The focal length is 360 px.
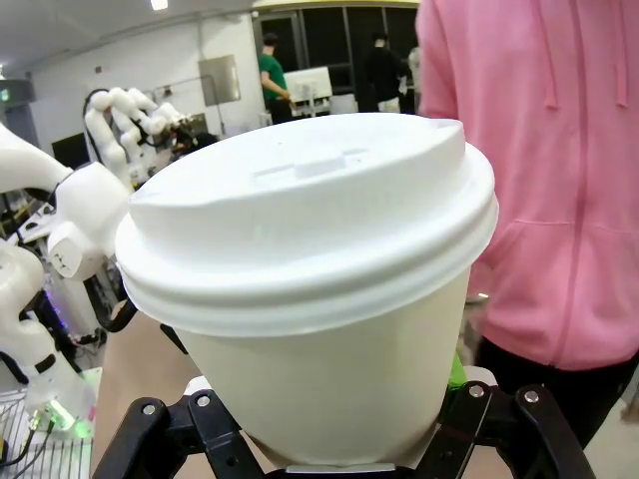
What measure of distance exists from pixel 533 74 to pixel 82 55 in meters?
6.377

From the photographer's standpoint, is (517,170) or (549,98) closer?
(549,98)

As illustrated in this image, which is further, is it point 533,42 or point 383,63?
point 383,63

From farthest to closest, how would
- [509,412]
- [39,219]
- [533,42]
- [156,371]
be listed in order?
[39,219], [156,371], [533,42], [509,412]

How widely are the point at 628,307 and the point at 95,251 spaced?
26.25 inches

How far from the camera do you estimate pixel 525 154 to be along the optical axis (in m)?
0.324

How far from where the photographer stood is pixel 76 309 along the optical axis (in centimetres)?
206.6

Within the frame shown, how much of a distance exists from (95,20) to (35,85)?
1919mm

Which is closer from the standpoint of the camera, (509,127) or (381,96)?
(509,127)

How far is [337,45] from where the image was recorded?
551.2 cm

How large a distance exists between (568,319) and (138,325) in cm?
81.4

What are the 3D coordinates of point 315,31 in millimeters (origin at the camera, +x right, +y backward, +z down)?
(-77, -5326, -3606)

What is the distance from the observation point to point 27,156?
454mm

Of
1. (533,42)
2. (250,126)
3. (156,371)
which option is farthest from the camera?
(250,126)

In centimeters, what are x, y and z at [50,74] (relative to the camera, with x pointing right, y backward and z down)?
(-433.5, -420.2, -279.5)

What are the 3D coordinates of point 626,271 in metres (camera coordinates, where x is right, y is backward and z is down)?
(0.318, -0.280, 0.025)

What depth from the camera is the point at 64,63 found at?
13.913ft

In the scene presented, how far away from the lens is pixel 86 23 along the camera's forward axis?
3.313m

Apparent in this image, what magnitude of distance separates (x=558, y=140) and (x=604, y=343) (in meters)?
0.235

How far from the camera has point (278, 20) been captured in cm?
511.5

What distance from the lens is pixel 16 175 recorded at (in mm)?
445

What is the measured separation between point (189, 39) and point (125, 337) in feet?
18.680

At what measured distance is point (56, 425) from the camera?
0.608 m
